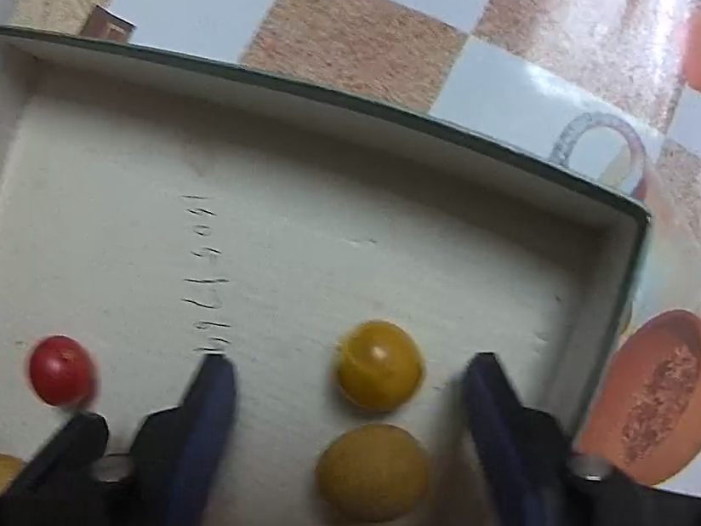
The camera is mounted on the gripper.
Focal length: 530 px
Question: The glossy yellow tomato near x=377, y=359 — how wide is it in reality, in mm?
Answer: 21 millimeters

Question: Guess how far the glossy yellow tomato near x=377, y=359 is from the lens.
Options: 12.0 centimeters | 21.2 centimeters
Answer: 12.0 centimeters

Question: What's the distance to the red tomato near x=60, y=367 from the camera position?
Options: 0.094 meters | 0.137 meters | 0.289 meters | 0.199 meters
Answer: 0.137 meters

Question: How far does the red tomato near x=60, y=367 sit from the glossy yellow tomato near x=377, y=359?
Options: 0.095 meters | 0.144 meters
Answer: 0.095 meters

